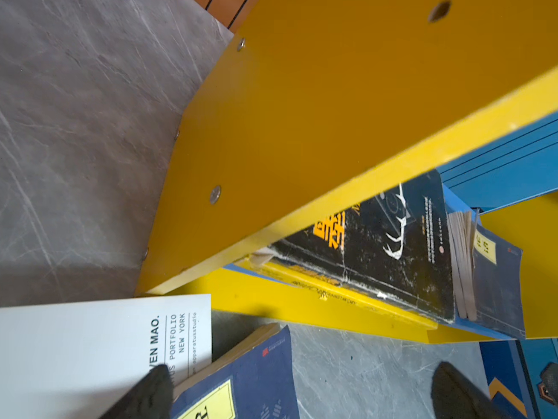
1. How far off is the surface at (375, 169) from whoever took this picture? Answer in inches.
About 3.1 in.
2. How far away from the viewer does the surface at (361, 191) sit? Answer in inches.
About 3.5 in.
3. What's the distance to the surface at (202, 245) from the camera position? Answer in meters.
About 0.164 m.
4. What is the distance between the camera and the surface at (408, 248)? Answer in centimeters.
About 22.5 cm.
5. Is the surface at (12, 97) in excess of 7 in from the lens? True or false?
True.
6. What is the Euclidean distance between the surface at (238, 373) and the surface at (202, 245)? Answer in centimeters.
About 13.5 cm.
